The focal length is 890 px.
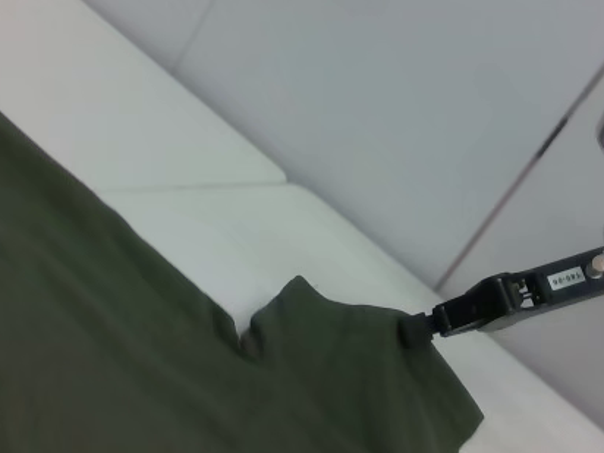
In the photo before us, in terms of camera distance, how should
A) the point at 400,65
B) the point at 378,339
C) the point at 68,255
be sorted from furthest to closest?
the point at 400,65 → the point at 378,339 → the point at 68,255

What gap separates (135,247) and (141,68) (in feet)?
1.373

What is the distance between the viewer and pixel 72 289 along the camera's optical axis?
0.501 m

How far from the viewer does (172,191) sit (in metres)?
0.711

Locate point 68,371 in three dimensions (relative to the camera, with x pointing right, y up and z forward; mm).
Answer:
(-116, -72, 440)

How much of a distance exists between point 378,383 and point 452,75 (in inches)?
14.89

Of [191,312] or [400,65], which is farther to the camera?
[400,65]

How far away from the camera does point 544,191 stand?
0.837 meters

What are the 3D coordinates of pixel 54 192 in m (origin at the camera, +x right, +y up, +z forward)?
(-0.162, 0.022, 0.577)

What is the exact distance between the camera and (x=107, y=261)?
1.796 ft

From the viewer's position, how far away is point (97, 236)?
563mm

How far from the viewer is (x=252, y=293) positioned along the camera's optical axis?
2.087 ft

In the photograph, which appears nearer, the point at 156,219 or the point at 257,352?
the point at 257,352

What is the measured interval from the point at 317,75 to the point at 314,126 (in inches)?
2.09

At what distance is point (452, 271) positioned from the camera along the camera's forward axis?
88.3 cm

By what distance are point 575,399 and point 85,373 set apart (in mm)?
530

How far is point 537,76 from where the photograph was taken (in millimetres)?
827

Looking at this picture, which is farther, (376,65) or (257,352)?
(376,65)

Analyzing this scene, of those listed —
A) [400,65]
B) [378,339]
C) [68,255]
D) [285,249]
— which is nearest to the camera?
[68,255]

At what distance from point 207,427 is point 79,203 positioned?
0.190m

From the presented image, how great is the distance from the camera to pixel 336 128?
919mm

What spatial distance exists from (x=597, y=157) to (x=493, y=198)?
0.100 meters

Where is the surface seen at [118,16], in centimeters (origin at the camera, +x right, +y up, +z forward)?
(-21.4, 24.4, 102.2)
